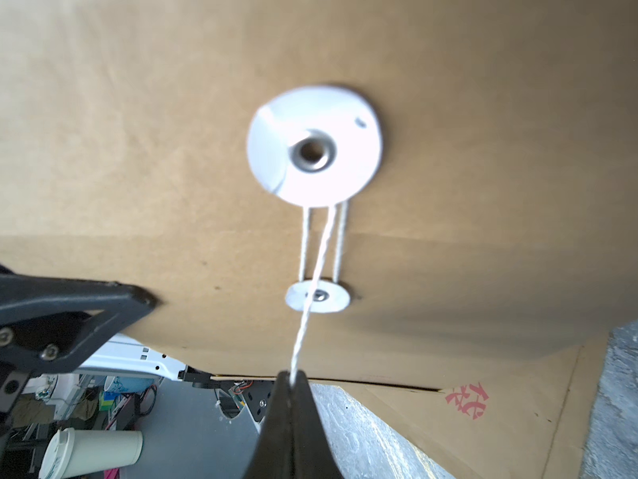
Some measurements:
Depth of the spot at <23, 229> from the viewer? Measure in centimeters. Around 6.7 cm.
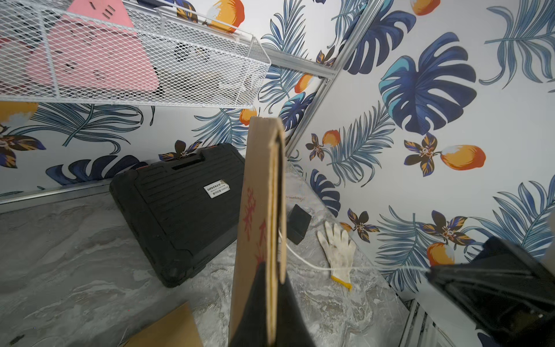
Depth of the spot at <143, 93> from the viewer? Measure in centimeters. Around 28.3 cm.
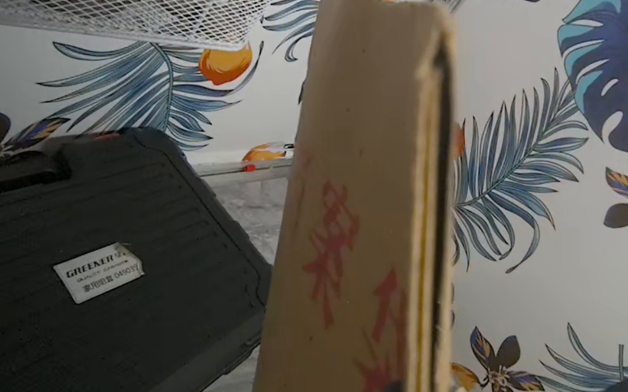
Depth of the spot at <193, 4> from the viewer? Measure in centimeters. Around 39.5 cm.
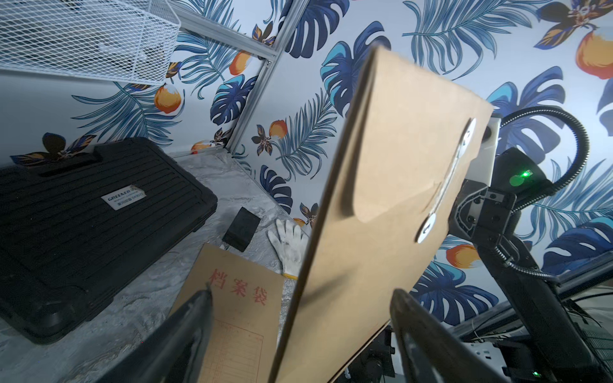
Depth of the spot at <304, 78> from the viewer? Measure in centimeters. Around 74.4 cm.
